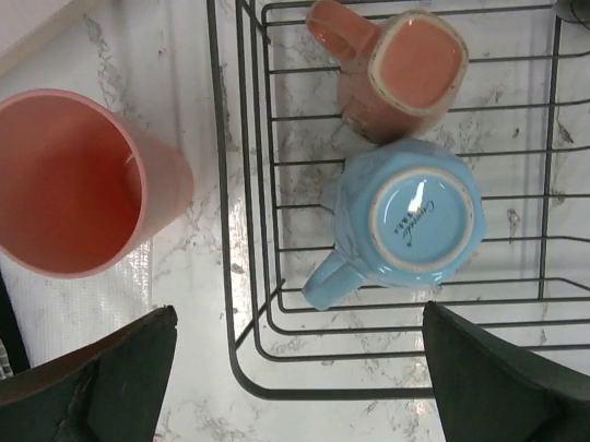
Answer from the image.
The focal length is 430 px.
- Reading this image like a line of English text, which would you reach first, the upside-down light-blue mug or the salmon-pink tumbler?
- the salmon-pink tumbler
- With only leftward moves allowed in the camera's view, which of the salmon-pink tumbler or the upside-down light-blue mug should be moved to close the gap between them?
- the upside-down light-blue mug
